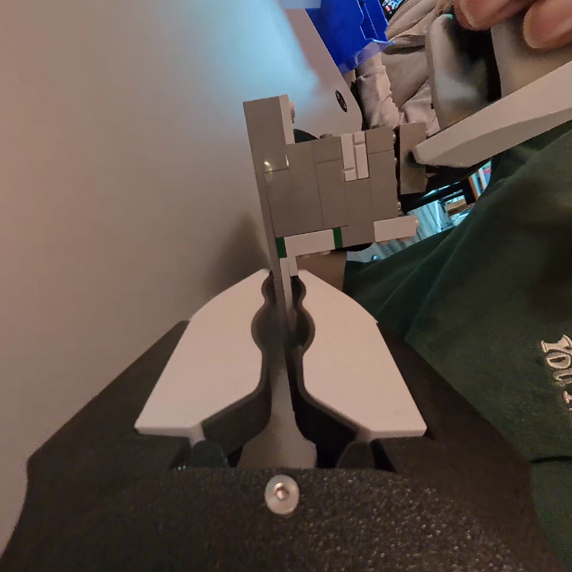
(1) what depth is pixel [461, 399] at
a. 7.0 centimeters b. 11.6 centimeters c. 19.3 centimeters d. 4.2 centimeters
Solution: a.
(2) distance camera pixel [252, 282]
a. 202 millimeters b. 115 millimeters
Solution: b.
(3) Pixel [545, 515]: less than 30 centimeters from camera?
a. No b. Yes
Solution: b.
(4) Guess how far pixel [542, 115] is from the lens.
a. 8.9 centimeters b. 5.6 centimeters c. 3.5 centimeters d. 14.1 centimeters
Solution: a.
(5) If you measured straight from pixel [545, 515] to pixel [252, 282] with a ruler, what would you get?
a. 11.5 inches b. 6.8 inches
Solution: b.
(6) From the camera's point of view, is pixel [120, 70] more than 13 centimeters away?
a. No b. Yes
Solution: b.
